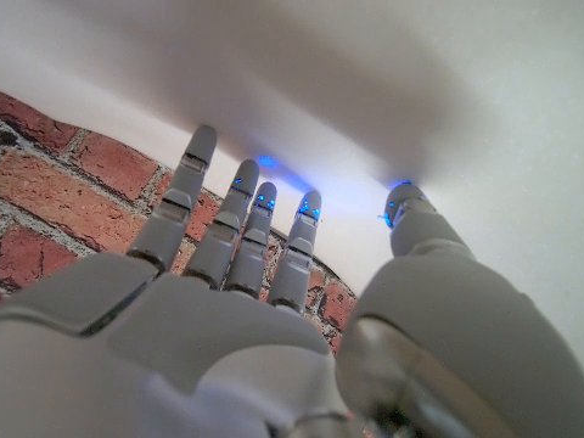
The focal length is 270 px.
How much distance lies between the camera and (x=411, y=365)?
0.045 m

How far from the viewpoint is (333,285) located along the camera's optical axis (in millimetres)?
434

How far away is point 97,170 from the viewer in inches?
12.01

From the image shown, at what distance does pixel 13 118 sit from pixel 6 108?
0.45 inches

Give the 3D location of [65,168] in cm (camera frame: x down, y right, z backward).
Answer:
(-5.5, -26.6, -29.2)

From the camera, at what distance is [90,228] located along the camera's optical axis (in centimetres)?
29.6

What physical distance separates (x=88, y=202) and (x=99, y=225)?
1.11 inches

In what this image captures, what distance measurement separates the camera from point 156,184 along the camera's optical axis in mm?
330

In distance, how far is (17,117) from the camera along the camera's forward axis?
0.917ft

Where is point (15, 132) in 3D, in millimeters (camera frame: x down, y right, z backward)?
(-91, -313, -278)

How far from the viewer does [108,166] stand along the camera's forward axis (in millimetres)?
310

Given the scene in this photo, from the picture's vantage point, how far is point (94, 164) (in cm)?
30.4

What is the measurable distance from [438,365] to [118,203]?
358mm

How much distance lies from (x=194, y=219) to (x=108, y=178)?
0.110m

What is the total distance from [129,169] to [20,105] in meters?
0.130

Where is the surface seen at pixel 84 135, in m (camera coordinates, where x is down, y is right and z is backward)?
(-0.092, -0.249, -0.302)

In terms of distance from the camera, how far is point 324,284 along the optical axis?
0.427 metres
